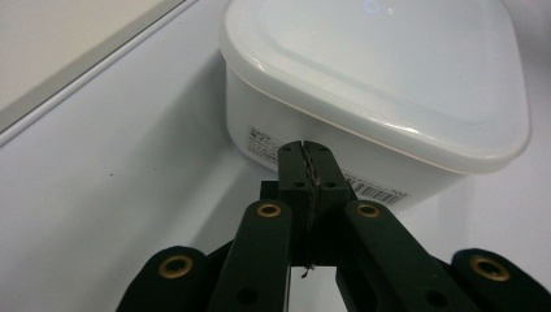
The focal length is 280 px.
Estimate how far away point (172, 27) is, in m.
0.181
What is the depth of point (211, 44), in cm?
18.0
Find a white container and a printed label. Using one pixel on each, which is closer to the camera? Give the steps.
White container: at (384, 79), depth: about 9.2 cm
Printed label: at (264, 144), depth: about 11.4 cm
Depths: 9.2 < 11.4
Closer: white container
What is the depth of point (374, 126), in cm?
8.5
